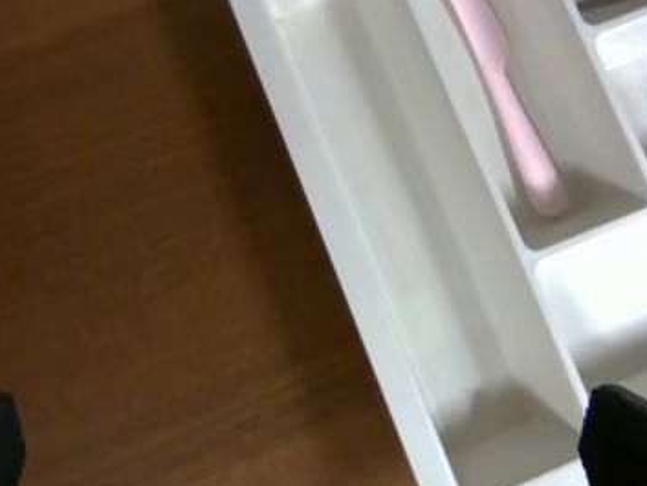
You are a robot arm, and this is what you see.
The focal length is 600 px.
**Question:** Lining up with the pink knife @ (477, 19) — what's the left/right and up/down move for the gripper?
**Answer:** 4.2 inches to the right / 0.6 inches up

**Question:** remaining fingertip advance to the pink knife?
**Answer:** About 12.4 inches

